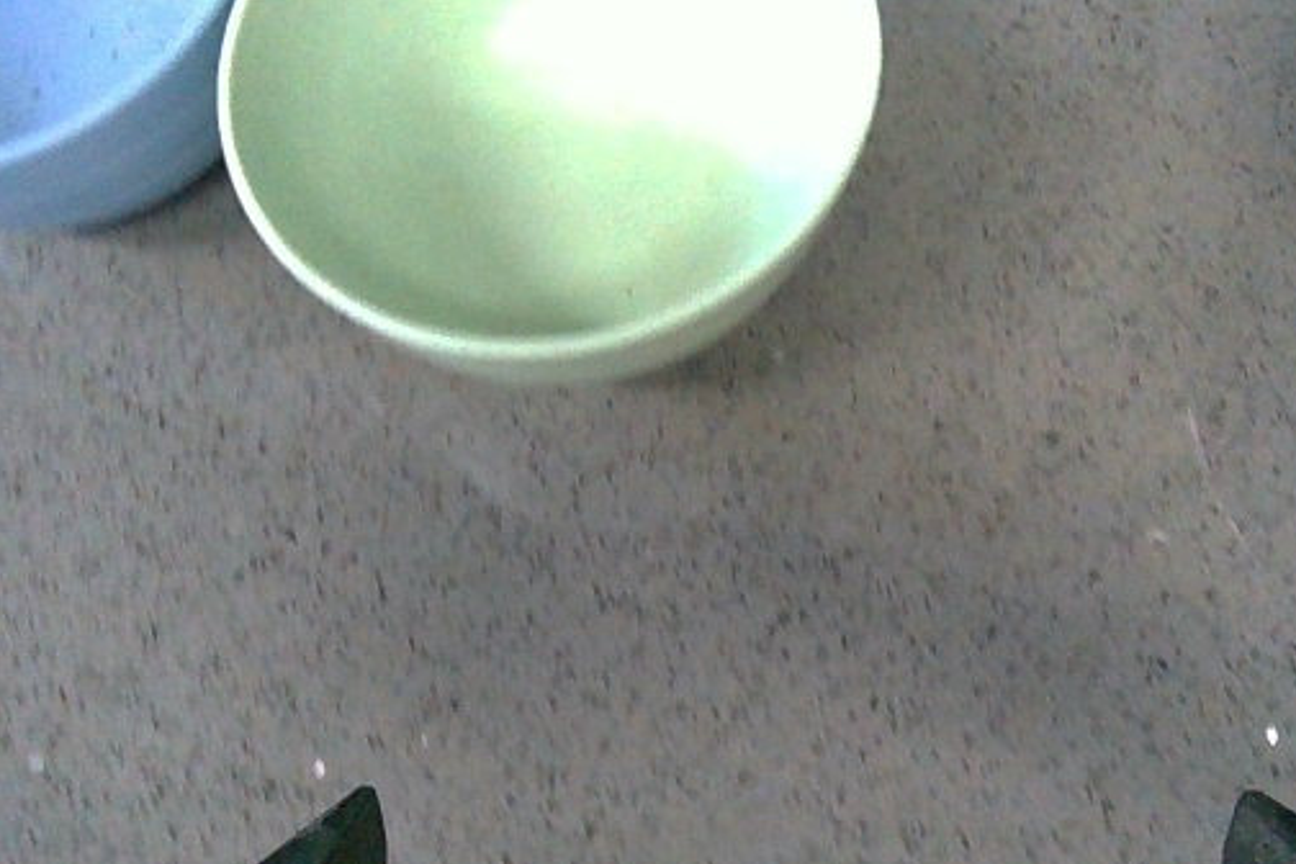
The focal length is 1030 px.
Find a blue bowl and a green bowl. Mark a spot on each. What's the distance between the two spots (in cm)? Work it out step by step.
Blue bowl: pixel (42, 83), depth ≈ 27.7 cm
Green bowl: pixel (546, 168), depth ≈ 26.2 cm
Difference in the image plane ≈ 14.3 cm
Depth difference = 27.7 - 26.2 = 1.5 cm
Total distance = √(difference in the image plane² + depth difference²) = √(14.3² + 1.5²) = 14.4 cm
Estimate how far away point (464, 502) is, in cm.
24.2
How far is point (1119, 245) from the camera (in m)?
0.251
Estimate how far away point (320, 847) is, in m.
0.087
